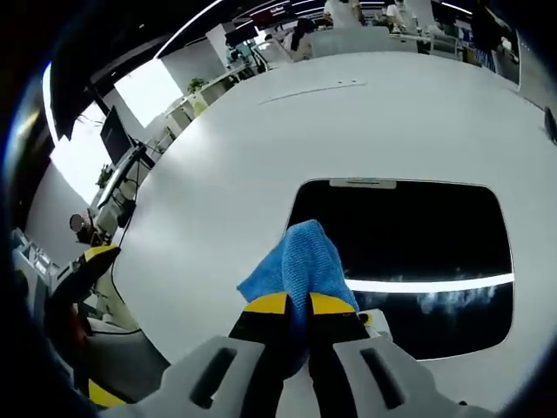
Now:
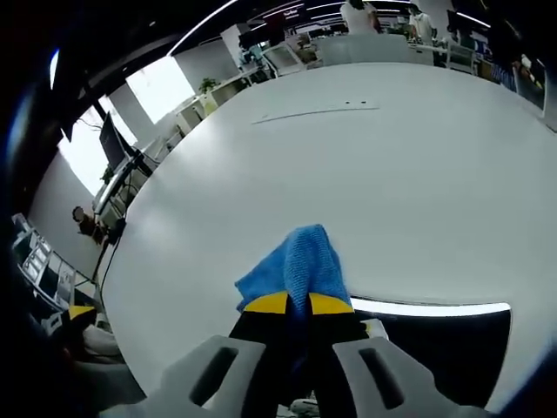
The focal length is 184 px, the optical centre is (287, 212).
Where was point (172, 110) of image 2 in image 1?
[162, 112]
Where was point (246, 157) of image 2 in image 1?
[260, 124]
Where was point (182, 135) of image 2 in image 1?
[173, 137]
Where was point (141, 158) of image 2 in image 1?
[144, 150]
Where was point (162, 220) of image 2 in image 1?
[183, 184]
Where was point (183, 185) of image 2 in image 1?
[200, 155]
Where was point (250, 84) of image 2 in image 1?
[238, 80]
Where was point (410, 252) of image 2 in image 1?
[401, 157]
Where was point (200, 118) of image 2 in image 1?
[190, 119]
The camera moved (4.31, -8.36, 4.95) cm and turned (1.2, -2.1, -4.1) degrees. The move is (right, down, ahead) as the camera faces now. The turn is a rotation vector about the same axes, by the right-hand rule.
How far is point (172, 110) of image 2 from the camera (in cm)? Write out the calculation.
Same point in image 1: (162, 112)
Lens distortion: too large to triangulate
Estimated depth: about 326.5 cm
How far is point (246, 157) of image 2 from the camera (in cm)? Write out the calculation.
Same point in image 1: (260, 124)
Lens distortion: too large to triangulate
Estimated depth: about 31.5 cm
